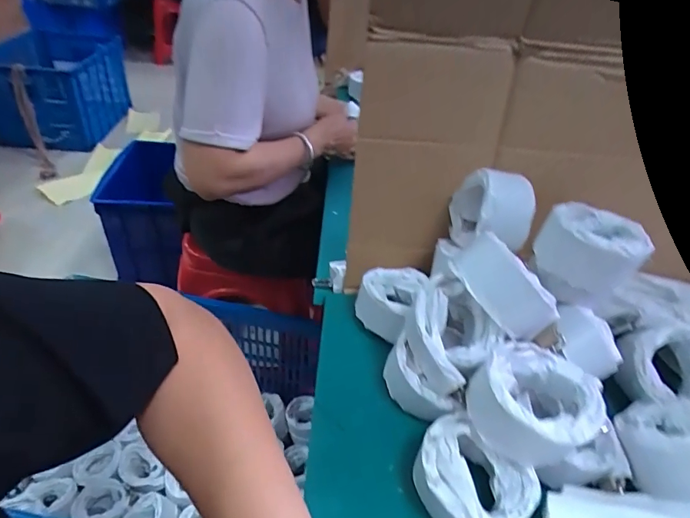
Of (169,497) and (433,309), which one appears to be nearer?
(433,309)

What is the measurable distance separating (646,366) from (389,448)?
0.28 m

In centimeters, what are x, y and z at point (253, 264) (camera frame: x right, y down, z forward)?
(-22.0, 1.4, 103.8)

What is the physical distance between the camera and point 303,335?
1.05 m

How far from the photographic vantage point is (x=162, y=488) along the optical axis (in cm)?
96.2

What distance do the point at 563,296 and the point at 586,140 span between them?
0.19 meters

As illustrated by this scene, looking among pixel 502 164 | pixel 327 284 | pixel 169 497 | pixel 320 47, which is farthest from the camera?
pixel 320 47

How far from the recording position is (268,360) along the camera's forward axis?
3.561 feet

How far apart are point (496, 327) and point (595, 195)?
0.25m

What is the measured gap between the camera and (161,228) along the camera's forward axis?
55.13 inches

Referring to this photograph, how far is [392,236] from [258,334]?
585mm

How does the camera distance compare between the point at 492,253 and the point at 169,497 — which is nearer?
the point at 492,253

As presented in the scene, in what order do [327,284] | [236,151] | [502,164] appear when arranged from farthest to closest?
[236,151]
[327,284]
[502,164]

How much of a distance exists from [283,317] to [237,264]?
0.17 metres

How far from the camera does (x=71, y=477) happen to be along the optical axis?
0.96m

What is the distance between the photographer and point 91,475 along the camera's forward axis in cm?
98.4

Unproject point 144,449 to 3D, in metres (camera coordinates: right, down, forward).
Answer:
(-0.476, 0.454, 1.032)

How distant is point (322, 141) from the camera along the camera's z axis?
821 mm

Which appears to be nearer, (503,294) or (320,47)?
(503,294)

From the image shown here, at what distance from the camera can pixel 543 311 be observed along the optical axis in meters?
0.41

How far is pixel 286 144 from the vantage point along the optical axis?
749 mm

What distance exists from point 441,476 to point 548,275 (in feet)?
0.75

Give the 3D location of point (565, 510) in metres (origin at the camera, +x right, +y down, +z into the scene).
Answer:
(0.162, 0.185, 0.319)
